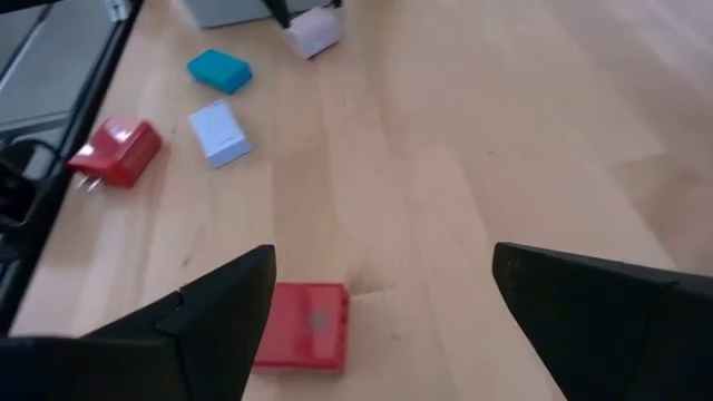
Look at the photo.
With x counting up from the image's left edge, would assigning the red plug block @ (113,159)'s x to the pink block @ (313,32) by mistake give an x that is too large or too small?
Too small.

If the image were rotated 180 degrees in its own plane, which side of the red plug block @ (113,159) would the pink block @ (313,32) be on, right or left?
Left.

